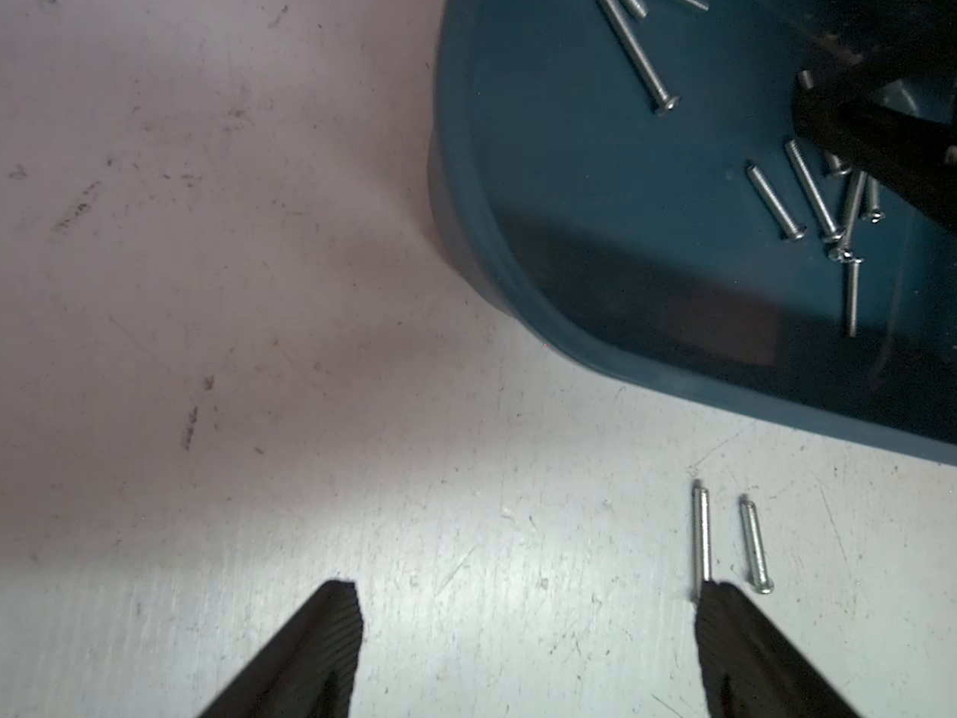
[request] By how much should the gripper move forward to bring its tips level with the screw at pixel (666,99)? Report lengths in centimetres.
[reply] Projected onto the approach axis, the distance from the fingertips to the screw at pixel (666,99) comes to 12.5 cm.
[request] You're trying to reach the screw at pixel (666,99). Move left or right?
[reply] To center on the screw at pixel (666,99), the arm must translate right.
